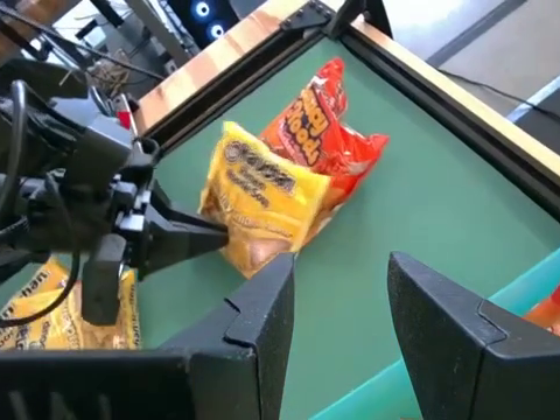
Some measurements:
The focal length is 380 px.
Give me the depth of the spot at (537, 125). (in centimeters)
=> That's 113.3 centimeters.
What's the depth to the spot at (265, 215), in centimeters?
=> 32.8 centimeters from the camera.
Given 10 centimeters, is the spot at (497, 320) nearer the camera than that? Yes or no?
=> Yes
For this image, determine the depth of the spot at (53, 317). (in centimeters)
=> Looks like 37.4 centimeters.
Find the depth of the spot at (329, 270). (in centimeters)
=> The spot at (329, 270) sits about 32.6 centimeters away.
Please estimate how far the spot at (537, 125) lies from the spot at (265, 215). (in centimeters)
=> I get 118.7 centimeters.
